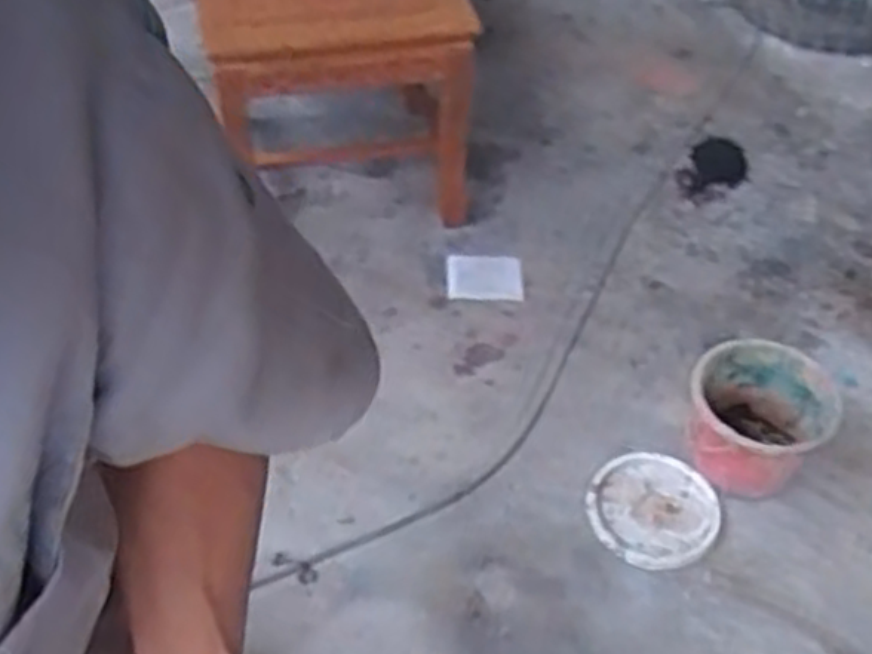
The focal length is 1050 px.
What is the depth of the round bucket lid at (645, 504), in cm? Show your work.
Endpoints: (585, 511), (722, 512)
Real size ≈ 20.9 cm
Size in the image = √((722 - 585)² + (512 - 511)²) = 137 px
Distance = focal length × real size / size in the image = 1050 × 20.9 / 137 = 160.2 cm
